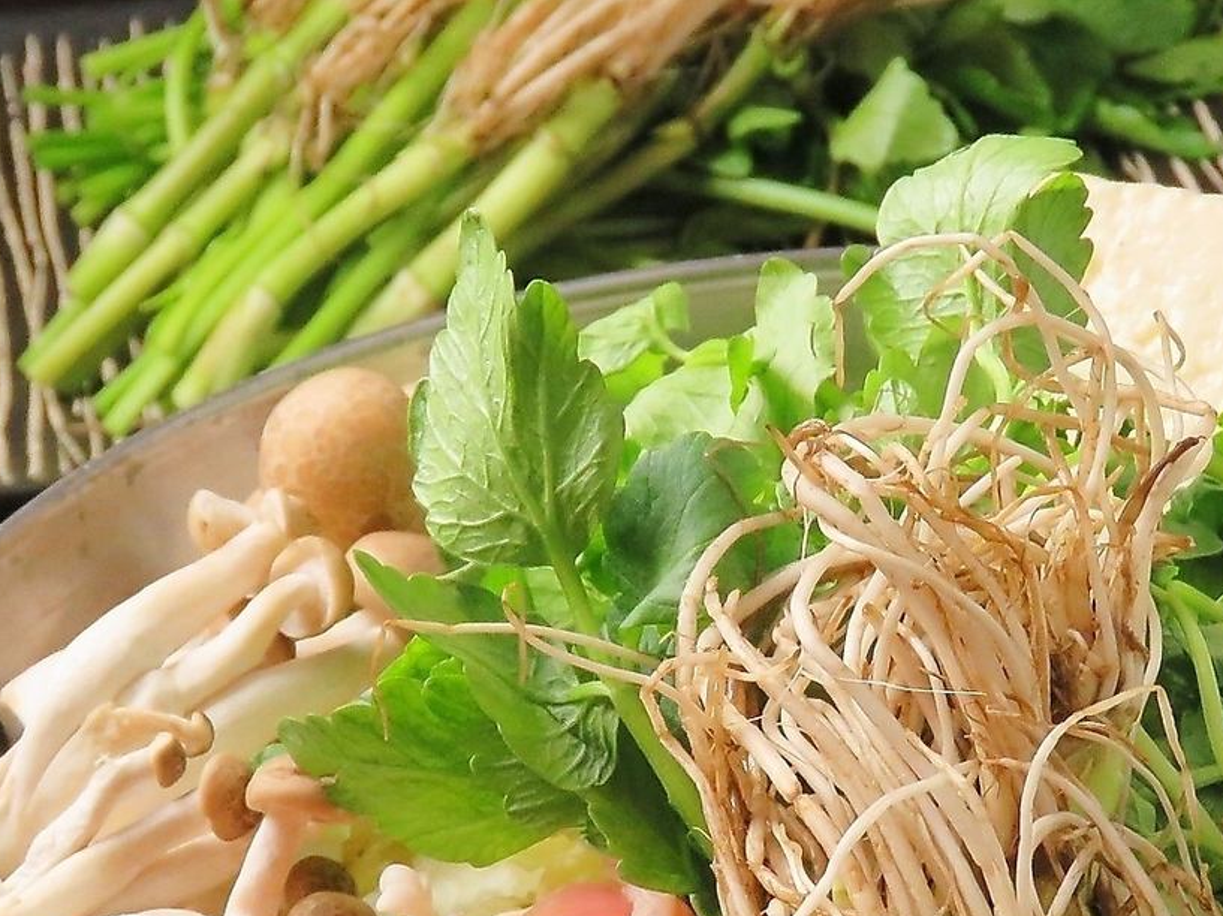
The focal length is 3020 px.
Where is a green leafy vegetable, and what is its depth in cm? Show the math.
Position in the image: (509, 421)
Endpoints: (484, 223), (523, 562)
Size in pixels = √((523 − 484)² + (562 − 223)²) = 341 px
Physical size ≈ 4.1 cm
Distance = focal length × physical size ÷ size in pixels = 3020 × 4.1 ÷ 341 = 36.3 cm
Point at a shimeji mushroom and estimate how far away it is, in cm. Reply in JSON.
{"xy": [114, 671], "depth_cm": 43.6}
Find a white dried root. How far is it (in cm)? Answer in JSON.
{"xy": [978, 786], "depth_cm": 32.5}
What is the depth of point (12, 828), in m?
0.42
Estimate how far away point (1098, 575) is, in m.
0.33
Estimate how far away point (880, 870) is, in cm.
32.0
